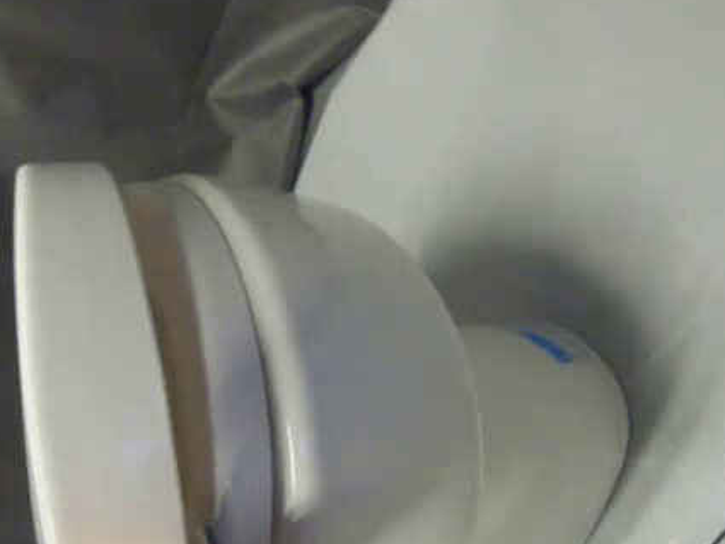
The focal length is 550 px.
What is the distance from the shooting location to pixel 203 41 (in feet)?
2.858

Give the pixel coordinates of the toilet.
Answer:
[309, 413]

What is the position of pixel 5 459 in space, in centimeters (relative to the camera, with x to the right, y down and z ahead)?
(-66.3, 39.9, 82.0)

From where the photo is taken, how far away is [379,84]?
847 millimetres

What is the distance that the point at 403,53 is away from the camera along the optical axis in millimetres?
802

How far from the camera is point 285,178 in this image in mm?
1034

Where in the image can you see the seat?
(244, 391)

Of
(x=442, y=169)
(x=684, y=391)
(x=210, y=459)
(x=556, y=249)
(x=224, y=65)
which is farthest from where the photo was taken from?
(x=224, y=65)

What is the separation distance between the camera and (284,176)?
3.376 feet

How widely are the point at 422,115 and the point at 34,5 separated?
635 mm

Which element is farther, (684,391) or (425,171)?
(425,171)

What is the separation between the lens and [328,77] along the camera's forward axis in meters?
0.979

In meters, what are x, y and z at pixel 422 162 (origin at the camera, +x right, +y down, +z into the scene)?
(0.088, -0.173, 0.748)

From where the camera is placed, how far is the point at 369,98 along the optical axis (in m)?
0.870

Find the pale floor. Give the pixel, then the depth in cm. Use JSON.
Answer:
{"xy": [650, 157], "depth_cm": 46.6}

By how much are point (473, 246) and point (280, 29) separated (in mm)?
587

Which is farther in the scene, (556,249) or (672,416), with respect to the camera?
(556,249)

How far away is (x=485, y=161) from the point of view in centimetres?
65.4

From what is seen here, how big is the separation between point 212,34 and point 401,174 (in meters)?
0.452

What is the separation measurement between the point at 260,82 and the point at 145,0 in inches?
10.72
